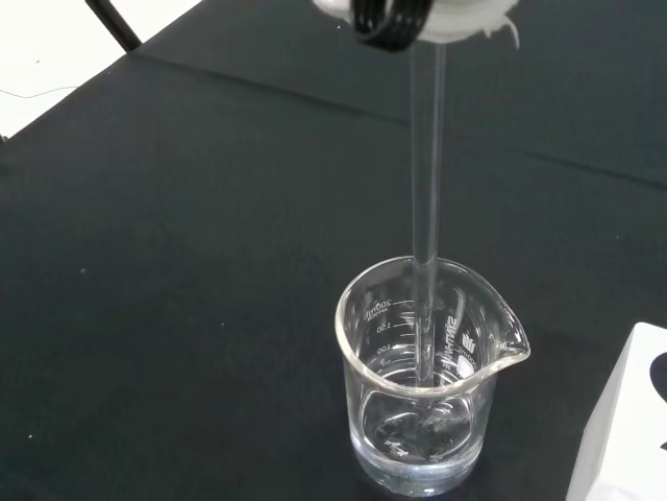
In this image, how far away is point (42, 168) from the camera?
48.7 cm

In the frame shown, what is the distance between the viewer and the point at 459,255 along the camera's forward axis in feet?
1.32

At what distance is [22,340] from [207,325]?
0.11m

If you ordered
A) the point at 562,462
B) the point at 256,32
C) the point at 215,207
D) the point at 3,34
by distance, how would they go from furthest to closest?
the point at 3,34, the point at 256,32, the point at 215,207, the point at 562,462

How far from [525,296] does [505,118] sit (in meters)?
0.18

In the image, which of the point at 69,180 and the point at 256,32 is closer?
the point at 69,180

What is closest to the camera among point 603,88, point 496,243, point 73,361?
point 73,361

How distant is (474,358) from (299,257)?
15.5 cm

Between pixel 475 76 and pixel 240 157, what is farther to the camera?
pixel 475 76

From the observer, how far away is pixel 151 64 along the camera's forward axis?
58.6cm

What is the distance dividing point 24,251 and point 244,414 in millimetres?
203

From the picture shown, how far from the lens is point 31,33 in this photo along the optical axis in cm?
228.7

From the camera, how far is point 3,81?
207.5cm

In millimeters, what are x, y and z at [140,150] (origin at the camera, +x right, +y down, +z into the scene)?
(-152, -78, 496)

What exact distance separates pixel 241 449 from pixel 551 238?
0.757 feet

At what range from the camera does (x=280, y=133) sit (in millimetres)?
502

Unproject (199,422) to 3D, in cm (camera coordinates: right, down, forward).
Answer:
(-7.1, 8.8, 33.1)

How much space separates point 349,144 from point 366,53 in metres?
0.14

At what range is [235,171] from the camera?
0.47 m

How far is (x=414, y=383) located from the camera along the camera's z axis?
0.33 m

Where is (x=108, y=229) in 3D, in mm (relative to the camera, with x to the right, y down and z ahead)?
(-155, -15, 436)

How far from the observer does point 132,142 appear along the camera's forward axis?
504 mm
